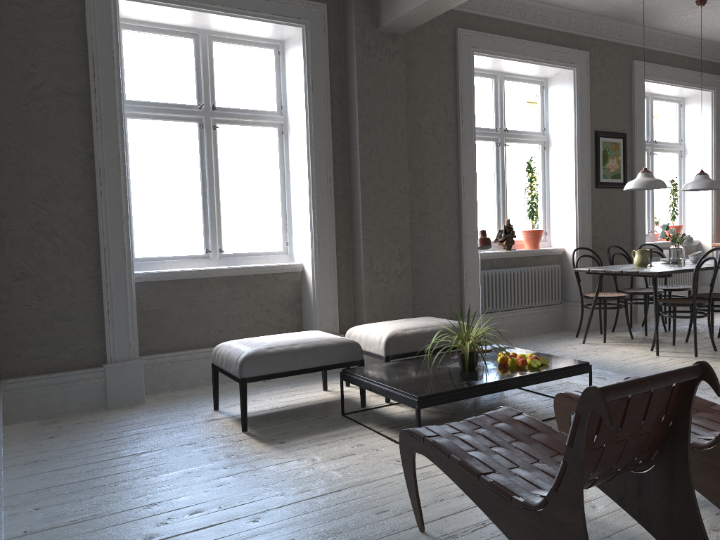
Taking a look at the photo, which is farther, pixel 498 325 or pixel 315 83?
pixel 498 325

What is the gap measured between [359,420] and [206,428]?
3.00 ft

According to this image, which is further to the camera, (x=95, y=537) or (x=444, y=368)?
(x=444, y=368)

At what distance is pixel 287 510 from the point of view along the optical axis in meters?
2.57

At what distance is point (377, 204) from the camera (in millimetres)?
5096

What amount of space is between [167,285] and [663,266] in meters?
4.38

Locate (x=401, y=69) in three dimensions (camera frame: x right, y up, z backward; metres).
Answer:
(0.12, 1.67, -5.17)

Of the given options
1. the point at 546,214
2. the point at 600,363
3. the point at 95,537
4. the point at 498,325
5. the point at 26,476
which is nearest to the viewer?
the point at 95,537

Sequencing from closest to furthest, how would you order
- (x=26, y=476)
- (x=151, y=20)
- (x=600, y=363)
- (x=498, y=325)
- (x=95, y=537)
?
(x=95, y=537), (x=26, y=476), (x=151, y=20), (x=600, y=363), (x=498, y=325)

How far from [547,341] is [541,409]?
2396 mm

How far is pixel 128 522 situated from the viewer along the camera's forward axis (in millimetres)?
2511

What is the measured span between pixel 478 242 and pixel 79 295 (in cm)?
267

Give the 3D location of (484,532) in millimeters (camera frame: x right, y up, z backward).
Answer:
(363, -982, -2328)

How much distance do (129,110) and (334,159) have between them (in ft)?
5.18

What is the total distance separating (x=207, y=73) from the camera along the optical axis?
489 centimetres

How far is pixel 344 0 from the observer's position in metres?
5.03

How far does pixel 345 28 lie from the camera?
5053 mm

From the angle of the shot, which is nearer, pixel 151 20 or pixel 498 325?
pixel 151 20

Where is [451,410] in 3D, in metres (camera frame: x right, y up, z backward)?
(0.40, -0.89, -3.92)

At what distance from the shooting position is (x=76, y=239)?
4119 mm

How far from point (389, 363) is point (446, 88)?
2864mm

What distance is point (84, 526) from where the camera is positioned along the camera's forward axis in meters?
2.49

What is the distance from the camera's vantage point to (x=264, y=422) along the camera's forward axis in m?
3.79
